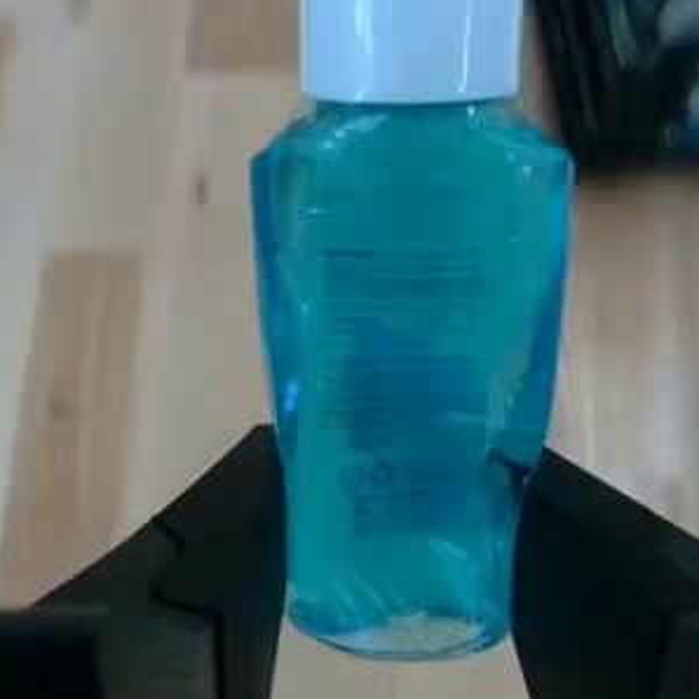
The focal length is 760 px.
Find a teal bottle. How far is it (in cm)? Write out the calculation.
Position in the image: (402, 350)
Endpoints: (256, 282), (566, 282)
Apparent span = 566 - 256 = 310 px
Real span ≈ 3.4 cm
Depth = focal length * real span / apparent span = 760 * 3.4 / 310 = 8.3 cm
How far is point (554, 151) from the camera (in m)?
0.079
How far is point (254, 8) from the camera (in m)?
0.299
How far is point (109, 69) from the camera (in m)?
0.299
